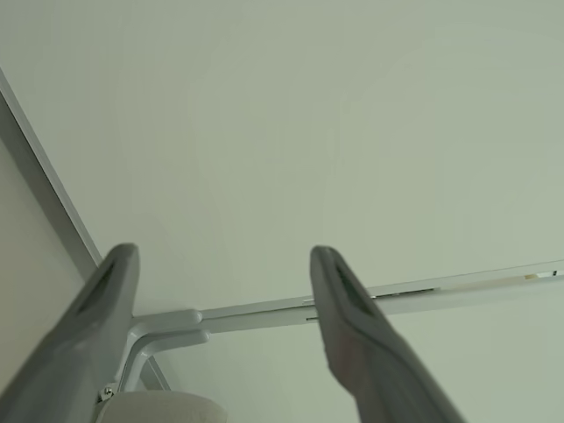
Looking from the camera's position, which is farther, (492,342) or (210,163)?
(492,342)

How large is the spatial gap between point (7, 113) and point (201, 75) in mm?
393

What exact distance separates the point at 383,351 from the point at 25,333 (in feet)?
2.516

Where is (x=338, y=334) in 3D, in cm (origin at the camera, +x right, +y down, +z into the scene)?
(1.1, 2.6, 9.0)

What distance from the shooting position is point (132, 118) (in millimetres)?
680

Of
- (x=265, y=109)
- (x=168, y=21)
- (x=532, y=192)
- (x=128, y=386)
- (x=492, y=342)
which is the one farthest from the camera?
(x=492, y=342)

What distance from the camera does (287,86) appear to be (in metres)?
0.671

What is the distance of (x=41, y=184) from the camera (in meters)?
0.796

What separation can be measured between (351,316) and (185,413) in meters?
0.678

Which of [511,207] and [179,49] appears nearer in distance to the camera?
[179,49]

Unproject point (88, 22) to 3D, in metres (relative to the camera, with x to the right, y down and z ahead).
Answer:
(-0.279, -0.276, 0.597)

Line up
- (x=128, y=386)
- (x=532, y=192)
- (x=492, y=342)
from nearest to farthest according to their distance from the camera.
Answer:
(x=532, y=192) → (x=128, y=386) → (x=492, y=342)

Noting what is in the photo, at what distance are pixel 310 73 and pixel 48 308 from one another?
62.1 centimetres

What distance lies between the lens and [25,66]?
2.044ft

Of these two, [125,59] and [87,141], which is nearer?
[125,59]

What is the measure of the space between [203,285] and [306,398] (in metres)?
0.438

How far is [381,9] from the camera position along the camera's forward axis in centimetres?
62.1

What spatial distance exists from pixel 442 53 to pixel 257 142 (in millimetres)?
293

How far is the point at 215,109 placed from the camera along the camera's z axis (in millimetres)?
682

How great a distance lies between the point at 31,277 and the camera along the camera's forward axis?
0.716 metres

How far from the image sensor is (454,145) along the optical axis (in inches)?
29.09

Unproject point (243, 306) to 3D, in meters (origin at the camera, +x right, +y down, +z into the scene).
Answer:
(-0.082, 0.205, 0.921)

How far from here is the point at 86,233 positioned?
0.797 metres
